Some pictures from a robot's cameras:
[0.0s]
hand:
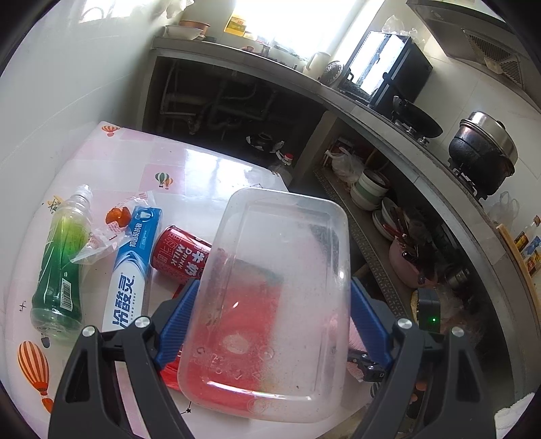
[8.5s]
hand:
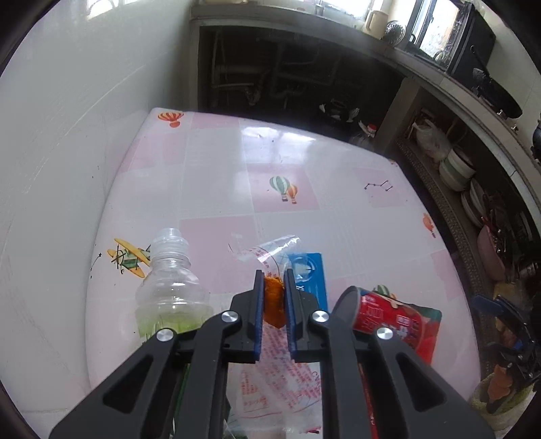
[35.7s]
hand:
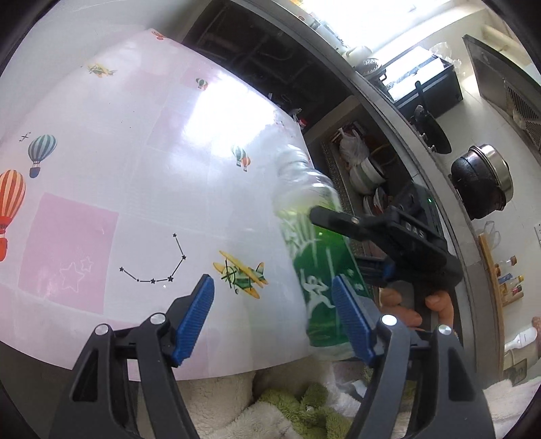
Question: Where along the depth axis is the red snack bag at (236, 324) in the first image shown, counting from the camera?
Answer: 3.8 inches

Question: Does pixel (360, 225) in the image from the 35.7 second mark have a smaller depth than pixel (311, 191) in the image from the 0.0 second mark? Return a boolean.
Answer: true

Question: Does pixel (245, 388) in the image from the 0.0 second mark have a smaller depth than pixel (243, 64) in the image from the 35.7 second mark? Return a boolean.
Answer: true

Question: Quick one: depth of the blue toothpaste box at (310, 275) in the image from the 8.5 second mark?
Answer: 7.9 inches

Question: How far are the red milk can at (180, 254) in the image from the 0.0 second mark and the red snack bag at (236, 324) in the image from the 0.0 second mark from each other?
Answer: 6.0 inches

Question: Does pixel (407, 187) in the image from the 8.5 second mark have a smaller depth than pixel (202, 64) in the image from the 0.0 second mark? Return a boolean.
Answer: true

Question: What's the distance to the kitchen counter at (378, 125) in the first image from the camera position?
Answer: 24.9 inches

